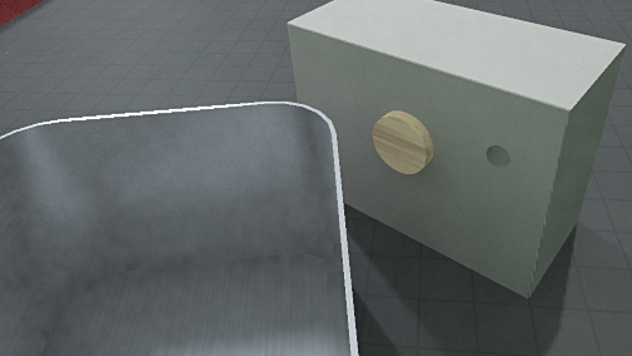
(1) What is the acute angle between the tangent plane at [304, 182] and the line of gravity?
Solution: approx. 0°
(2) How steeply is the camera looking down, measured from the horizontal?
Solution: approx. 39°
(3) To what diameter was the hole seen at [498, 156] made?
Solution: approx. 0.4 inches
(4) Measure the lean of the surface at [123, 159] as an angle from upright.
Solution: approx. 0°
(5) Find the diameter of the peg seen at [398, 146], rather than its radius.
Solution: approx. 1.2 inches
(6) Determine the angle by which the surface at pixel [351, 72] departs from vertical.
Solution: approx. 0°
